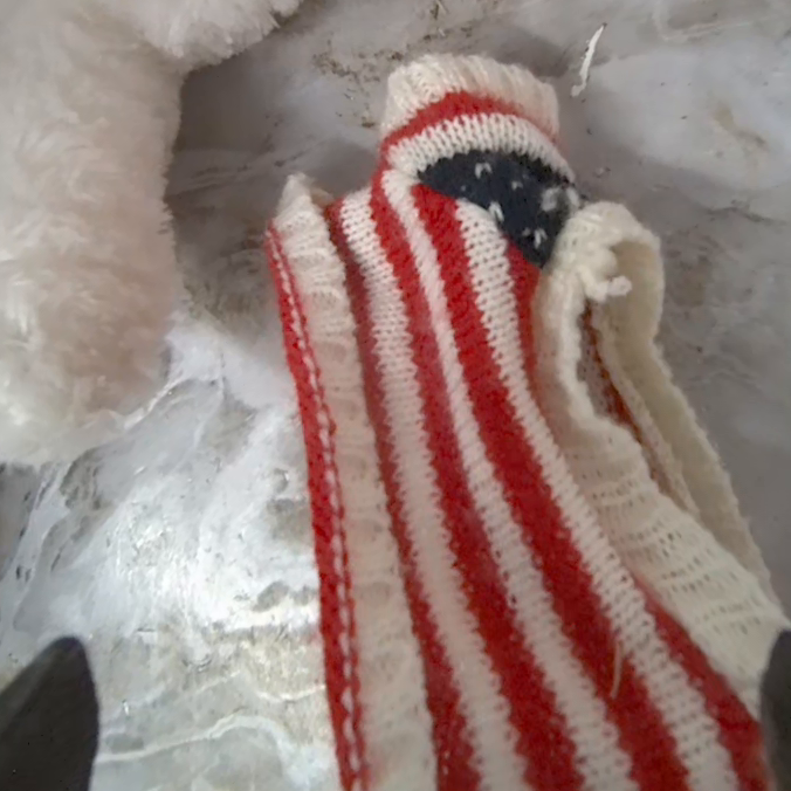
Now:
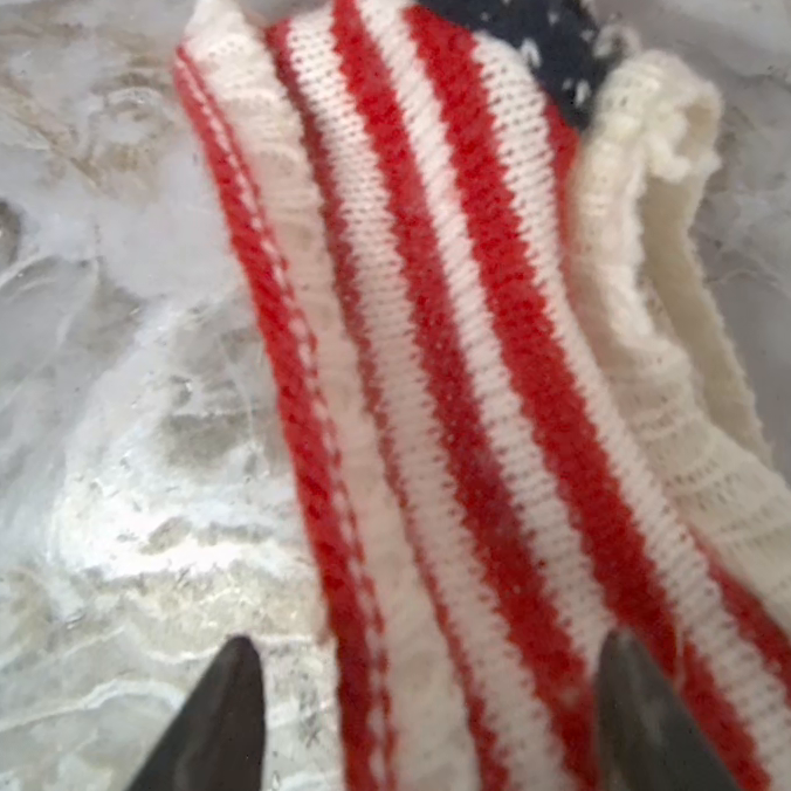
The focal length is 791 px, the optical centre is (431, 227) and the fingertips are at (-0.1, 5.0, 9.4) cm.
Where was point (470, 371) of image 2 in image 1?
[460, 448]
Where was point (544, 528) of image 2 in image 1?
[514, 569]
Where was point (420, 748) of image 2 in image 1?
[383, 719]
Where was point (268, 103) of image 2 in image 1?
[322, 258]
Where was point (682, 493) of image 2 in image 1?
[632, 547]
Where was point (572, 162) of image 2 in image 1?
[536, 288]
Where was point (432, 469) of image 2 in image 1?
[431, 524]
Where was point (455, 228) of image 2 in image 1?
[448, 340]
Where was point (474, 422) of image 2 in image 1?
[463, 488]
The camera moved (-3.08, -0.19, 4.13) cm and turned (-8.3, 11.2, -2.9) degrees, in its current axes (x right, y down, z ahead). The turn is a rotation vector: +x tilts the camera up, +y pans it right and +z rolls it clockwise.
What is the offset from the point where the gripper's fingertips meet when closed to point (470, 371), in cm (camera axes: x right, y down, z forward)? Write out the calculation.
Match in image 1: (460, 448)
Lens distortion: small
Corrected for the turn = (460, 448) rotated by (8.3, -11.2, 2.9) degrees = (297, 327)
Disparity in x = 297 − 470 = -173 px
Pixels from centre = 297 − 431 = -134 px
Depth = (focal length × move right − pixels from centre × move ahead) ÷ disparity = (791 × (-3.08) − (-134) × 4.13) ÷ (-173) = (-2436.28 − (-553.42)) ÷ (-173) = -1882.86 ÷ (-173) = 10.9 cm
Right of the camera = (x − centre x) × depth ÷ focal length = (470 − 431) × 10.9 ÷ 791 = 0.5 cm
Down from the camera = (y − centre y) × depth ÷ focal length = (371 − 227) × 10.9 ÷ 791 = 2.0 cm
From the fingertips = (right, down, depth) − fingertips = (0.5, 2.0, 10.9) − (-0.1, 5.0, 9.4) = (0.6, -3.0, 1.5) cm
Between the fingers? no
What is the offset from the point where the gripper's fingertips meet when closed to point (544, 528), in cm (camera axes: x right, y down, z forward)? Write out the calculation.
Match in image 1: (514, 569)
Lens distortion: small
Corrected for the turn = (514, 569) rotated by (8.3, -11.2, 2.9) degrees = (345, 440)
Disparity in x = 345 − 544 = -199 px
Pixels from centre = 345 − 431 = -86 px
Depth = (focal length × move right − pixels from centre × move ahead) ÷ disparity = (791 × (-3.08) − (-86) × 4.13) ÷ (-199) = (-2436.28 − (-355.18)) ÷ (-199) = -2081.1 ÷ (-199) = 10.5 cm
Right of the camera ≈ 1.5 cm
Down from the camera ≈ 3.7 cm
From the fingertips = (right, down, depth) − fingertips = (1.5, 3.7, 10.5) − (-0.1, 5.0, 9.4) = (1.6, -1.3, 1.1) cm
Between the fingers? no
